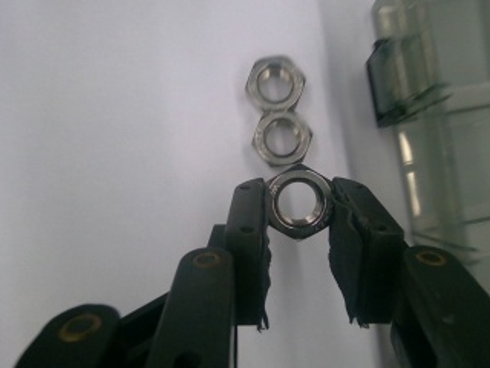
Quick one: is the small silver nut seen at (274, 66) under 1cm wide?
No.

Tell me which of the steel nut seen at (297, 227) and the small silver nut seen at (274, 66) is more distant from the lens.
In terms of distance to the camera, between the steel nut seen at (297, 227) and the small silver nut seen at (274, 66) the larger belongs to the small silver nut.

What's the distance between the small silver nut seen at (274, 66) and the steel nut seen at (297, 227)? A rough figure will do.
Going straight from the small silver nut seen at (274, 66) to the steel nut seen at (297, 227) covers 7cm.

